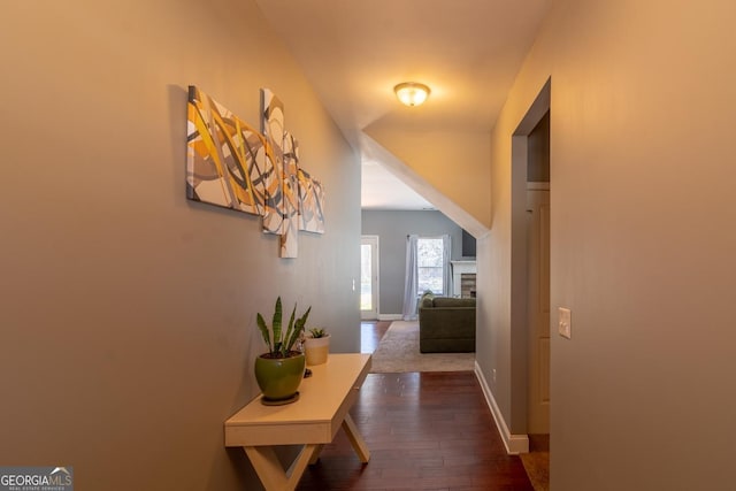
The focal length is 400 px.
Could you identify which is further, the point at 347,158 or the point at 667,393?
the point at 347,158

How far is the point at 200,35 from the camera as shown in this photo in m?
1.45

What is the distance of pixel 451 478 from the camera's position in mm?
2488

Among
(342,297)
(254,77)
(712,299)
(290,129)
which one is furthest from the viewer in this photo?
(342,297)

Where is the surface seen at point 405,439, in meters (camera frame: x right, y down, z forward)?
(0.29, 1.48, 3.02)

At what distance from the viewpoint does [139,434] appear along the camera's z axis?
3.69 ft

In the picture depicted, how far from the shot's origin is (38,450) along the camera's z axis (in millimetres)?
836

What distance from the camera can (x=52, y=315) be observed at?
2.82 ft

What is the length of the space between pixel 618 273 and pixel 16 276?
5.03 feet

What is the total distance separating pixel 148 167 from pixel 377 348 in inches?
219

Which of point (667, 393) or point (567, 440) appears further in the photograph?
point (567, 440)

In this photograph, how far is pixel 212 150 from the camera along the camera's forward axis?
144 centimetres

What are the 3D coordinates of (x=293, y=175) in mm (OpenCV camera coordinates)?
(-444, -420, 2367)

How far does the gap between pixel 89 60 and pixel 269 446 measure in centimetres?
155

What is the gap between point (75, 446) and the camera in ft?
3.02

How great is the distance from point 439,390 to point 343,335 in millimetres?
1259

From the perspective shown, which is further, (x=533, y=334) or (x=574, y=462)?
(x=533, y=334)

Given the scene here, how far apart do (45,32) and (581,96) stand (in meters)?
1.68

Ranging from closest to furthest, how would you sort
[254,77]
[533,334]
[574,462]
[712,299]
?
1. [712,299]
2. [574,462]
3. [254,77]
4. [533,334]

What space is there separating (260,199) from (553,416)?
168cm

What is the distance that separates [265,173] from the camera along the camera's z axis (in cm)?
191

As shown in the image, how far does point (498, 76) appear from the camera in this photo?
2732 millimetres

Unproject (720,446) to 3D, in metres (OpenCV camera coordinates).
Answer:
(0.72, 0.41, 0.81)
